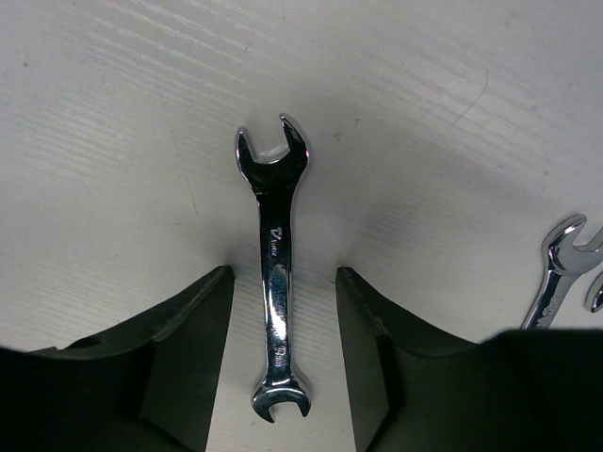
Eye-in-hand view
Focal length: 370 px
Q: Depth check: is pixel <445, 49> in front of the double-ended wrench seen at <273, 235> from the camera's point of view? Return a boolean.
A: true
